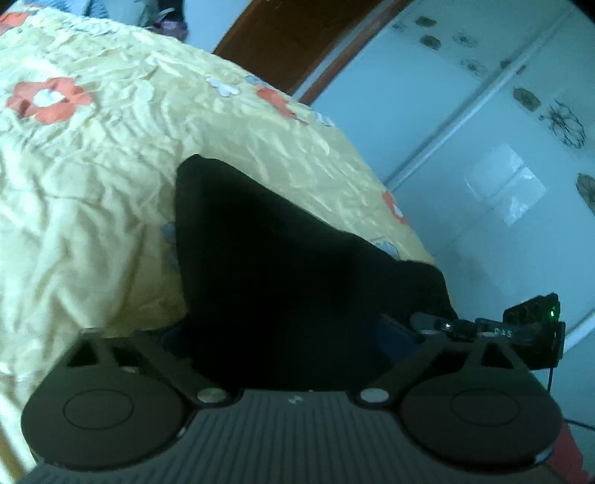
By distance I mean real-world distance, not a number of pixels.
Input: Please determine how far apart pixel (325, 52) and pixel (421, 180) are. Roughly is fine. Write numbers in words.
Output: two thousand two hundred three millimetres
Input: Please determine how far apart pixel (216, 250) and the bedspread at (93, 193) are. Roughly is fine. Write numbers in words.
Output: eighty-six millimetres
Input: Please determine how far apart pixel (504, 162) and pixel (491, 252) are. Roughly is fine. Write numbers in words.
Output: two hundred ninety-three millimetres
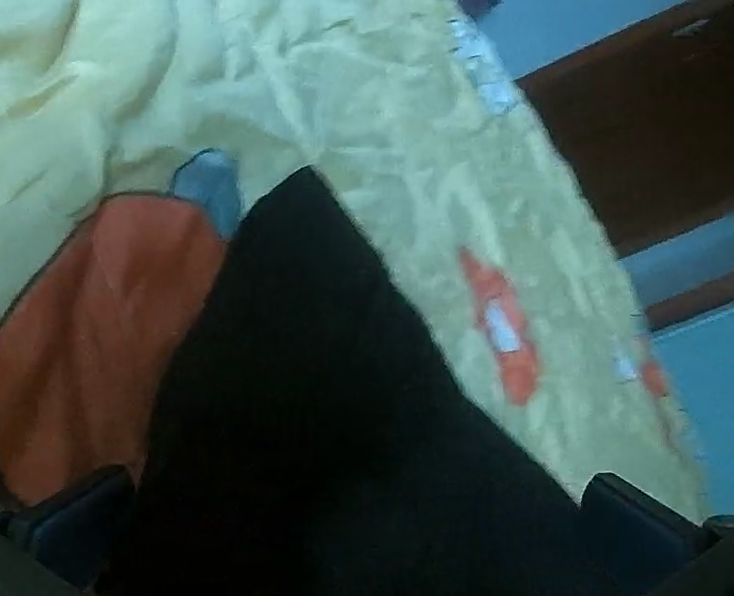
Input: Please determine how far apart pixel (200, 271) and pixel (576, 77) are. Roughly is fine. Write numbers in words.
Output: two thousand six hundred fifty millimetres
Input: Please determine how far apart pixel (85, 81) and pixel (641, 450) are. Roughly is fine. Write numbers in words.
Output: five hundred sixty-two millimetres
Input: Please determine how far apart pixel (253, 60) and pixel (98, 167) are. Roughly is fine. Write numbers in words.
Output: one hundred fifteen millimetres
